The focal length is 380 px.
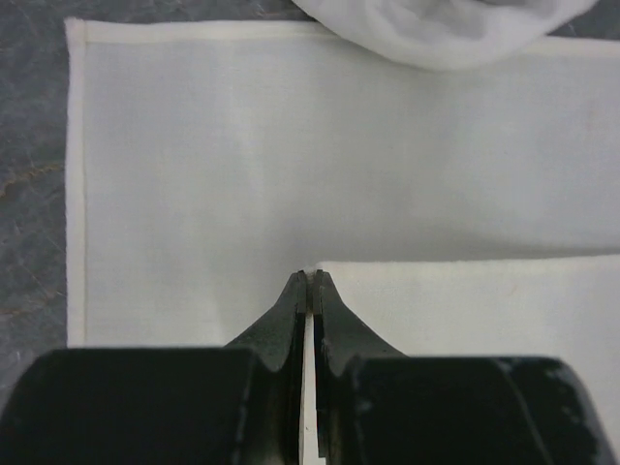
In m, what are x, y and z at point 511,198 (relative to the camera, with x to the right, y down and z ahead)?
(0.107, -0.020, 0.207)

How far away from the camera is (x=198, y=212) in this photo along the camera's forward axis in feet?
0.633

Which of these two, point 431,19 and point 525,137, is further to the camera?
point 525,137

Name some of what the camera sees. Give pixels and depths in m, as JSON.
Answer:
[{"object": "napkin", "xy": [242, 146], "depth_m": 0.192}]

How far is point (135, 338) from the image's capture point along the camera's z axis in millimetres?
195

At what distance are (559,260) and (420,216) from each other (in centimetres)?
8.5

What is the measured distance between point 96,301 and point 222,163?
96 millimetres

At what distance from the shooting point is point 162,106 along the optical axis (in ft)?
0.615

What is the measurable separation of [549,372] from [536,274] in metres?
0.205

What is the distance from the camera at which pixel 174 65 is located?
0.187 m

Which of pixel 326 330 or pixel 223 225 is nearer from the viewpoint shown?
pixel 326 330

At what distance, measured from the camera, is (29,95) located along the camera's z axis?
0.600 ft

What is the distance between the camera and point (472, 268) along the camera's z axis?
0.206 m

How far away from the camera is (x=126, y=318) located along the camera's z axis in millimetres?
194

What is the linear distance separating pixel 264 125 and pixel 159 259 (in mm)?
87

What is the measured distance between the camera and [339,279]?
0.200 metres

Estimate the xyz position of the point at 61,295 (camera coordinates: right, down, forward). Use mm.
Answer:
(-129, 32, 191)

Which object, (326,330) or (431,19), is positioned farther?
(431,19)
